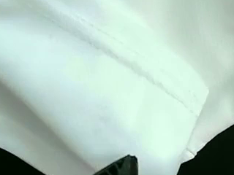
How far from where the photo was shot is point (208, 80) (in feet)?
0.509

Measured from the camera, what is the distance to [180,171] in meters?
0.171

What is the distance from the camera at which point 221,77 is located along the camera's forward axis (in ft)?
0.504

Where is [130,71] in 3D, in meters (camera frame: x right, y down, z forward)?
(0.006, -0.007, 0.152)

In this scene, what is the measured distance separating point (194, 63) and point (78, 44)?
0.054 meters

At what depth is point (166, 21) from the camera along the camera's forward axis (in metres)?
0.155

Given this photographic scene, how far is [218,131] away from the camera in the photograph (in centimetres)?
15.7

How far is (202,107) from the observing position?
155 millimetres

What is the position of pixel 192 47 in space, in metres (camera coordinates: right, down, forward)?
(0.035, -0.019, 0.155)

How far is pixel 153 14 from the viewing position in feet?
0.511

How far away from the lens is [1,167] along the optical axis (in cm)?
18.0

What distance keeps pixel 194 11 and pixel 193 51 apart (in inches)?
0.70

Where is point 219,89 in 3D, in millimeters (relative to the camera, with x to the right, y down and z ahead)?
(49, 1, 154)

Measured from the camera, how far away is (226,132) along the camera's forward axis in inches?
6.50

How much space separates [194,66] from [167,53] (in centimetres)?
1.4
